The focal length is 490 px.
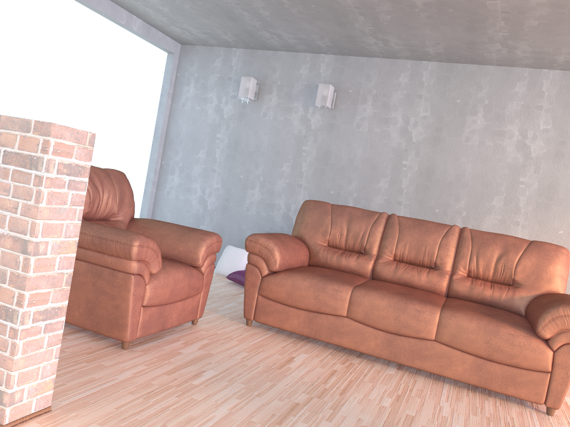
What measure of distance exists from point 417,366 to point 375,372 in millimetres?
271

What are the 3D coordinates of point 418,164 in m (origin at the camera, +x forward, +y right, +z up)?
(4.76, 1.29, 0.47)

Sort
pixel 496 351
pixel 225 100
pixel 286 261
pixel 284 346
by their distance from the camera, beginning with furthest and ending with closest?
pixel 225 100 > pixel 286 261 > pixel 284 346 > pixel 496 351

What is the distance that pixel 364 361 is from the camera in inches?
124

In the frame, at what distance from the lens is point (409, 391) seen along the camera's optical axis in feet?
9.09

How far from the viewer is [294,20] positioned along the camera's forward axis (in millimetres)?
4305

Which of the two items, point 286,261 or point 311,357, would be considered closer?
point 311,357

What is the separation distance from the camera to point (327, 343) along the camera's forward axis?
3413 mm

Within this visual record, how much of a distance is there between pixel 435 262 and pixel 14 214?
113 inches

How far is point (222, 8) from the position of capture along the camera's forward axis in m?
4.34

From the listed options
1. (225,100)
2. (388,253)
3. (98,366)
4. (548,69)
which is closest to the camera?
(98,366)

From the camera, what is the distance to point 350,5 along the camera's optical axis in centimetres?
377

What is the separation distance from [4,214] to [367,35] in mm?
3522

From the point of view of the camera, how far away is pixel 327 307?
10.6ft

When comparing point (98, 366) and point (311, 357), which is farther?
point (311, 357)

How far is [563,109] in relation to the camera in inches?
170

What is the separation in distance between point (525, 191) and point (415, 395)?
253 cm

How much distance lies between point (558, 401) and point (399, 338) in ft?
2.99

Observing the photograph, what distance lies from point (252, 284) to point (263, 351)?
579 mm

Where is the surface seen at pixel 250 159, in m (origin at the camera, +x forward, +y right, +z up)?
(5.42, -0.38, 0.59)

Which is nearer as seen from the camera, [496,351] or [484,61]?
[496,351]

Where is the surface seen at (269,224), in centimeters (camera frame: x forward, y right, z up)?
(531, -16, -12)

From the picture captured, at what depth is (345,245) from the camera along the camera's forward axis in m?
3.96
